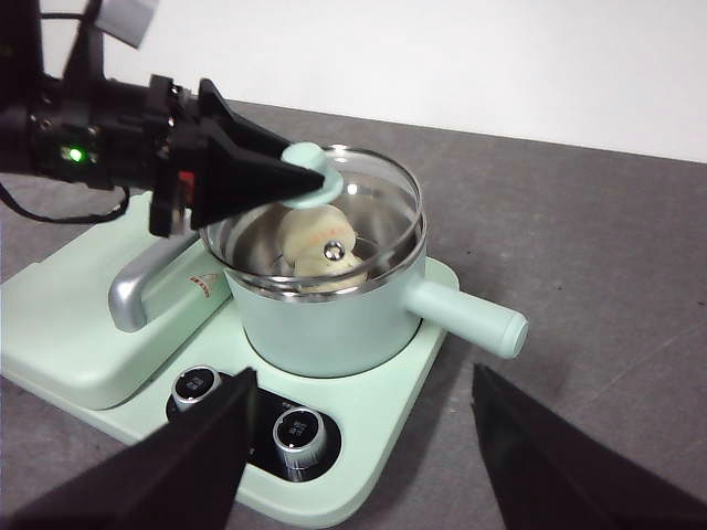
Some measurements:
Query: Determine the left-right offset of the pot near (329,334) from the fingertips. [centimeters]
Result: For the fingers to line up with the pot near (329,334), the hand should shift 2.3 cm left.
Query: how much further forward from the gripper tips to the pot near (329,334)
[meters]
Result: Looking down the gripper's axis, the fingertips are behind the pot near (329,334) by 0.195 m.
